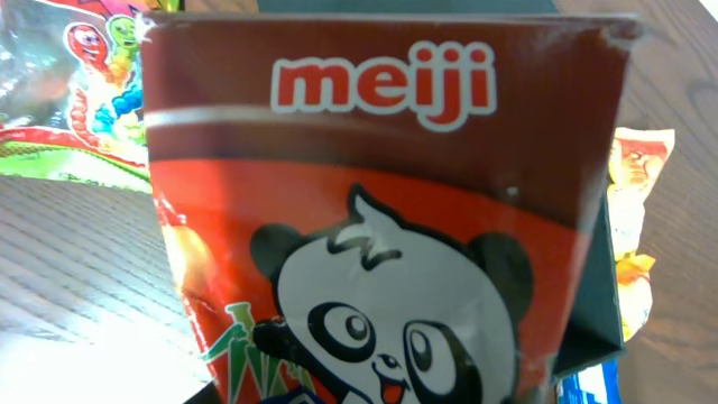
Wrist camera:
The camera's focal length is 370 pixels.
From where the picture was taken, the surface at (x=532, y=272) is about 6 centimeters away.
The real-world distance between the surface at (x=86, y=91) and the red panda snack packet near (x=381, y=225) is approximately 19 centimeters.
The red panda snack packet near (x=381, y=225) sits 6 centimeters from the camera.
